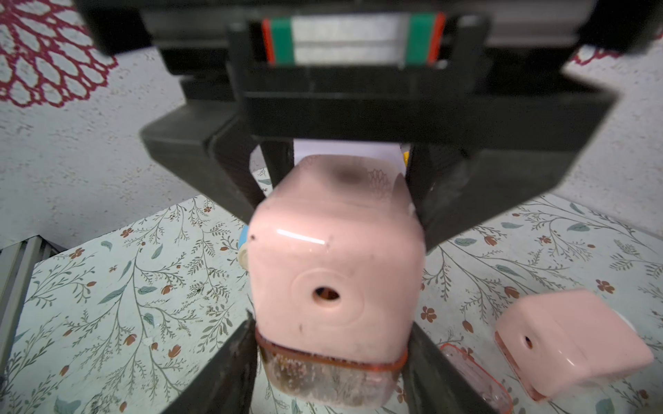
Q1. Teleop check — nudging the hand 0.03 m forward, would it still be short of the pink pencil sharpener at (569, 345)? (yes/no)
A1. Yes

Q2. How much left-right adjustment before the fingers are lined up with the pink pencil sharpener at (569, 345) in meters?
A2. About 0.166 m to the right.

